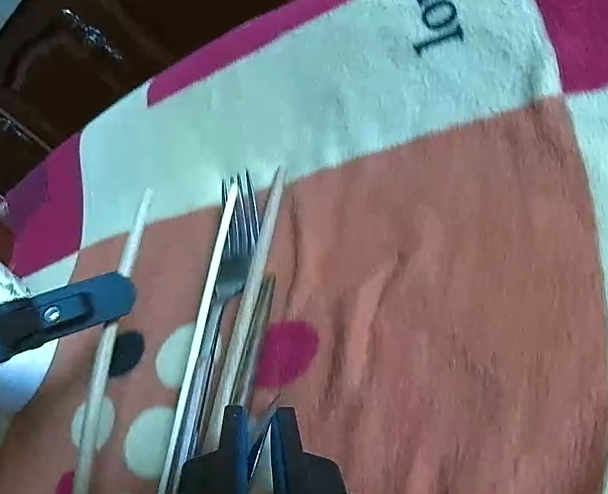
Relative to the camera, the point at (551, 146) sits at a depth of 14.4 centimetres.
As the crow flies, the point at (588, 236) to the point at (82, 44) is 83.1 centimetres.
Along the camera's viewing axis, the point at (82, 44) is 68.1 centimetres out.
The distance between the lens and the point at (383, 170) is 18.4 centimetres.
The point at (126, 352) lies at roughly 21.3 centimetres from the camera.
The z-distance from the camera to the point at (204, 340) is 17.7 centimetres.
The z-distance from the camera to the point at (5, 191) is 112.3 centimetres.
